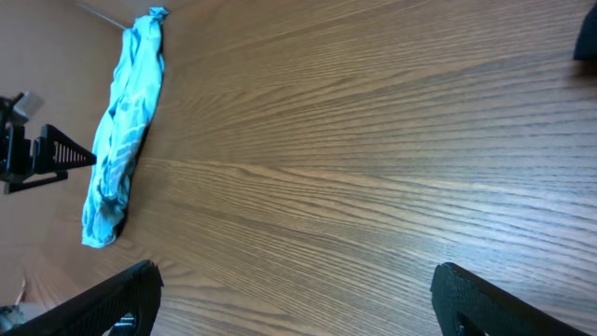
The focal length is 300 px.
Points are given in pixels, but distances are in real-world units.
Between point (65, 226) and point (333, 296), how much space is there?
0.767 meters

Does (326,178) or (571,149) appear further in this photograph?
(326,178)

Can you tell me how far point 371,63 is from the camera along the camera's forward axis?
0.357 m

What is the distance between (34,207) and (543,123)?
42.86 inches

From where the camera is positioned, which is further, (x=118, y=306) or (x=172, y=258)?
(x=172, y=258)

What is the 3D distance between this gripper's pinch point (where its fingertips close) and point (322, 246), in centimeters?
24.0

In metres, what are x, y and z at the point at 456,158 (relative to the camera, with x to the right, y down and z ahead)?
(0.146, -0.008, 0.274)

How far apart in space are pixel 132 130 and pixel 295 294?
500 millimetres

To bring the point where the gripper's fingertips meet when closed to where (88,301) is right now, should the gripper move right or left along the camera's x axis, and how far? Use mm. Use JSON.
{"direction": "left", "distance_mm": 45}

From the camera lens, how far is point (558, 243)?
8.59 inches

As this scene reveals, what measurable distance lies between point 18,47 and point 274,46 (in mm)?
710

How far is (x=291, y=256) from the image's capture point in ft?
1.137

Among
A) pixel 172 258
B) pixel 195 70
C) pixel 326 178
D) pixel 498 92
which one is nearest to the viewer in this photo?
pixel 498 92

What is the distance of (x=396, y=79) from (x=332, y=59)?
100 millimetres

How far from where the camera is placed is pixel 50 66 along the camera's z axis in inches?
31.17

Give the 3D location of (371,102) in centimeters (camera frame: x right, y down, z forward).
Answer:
(8.6, -7.3, 34.2)

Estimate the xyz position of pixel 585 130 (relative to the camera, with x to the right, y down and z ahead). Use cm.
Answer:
(21.9, -2.8, 22.7)

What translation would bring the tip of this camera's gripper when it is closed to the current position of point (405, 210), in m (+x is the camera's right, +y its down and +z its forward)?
(0.104, 0.007, 0.193)

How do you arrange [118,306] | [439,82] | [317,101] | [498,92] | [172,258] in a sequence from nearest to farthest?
[118,306] < [498,92] < [439,82] < [317,101] < [172,258]

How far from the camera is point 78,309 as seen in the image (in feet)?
0.203

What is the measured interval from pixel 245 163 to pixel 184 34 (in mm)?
413

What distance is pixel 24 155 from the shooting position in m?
0.390

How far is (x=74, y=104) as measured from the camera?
0.841m

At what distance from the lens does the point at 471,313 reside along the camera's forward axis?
0.075 m

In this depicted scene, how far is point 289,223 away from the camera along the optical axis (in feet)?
1.185

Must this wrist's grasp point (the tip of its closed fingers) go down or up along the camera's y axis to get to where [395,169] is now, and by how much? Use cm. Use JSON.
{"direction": "up", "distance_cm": 3.2}
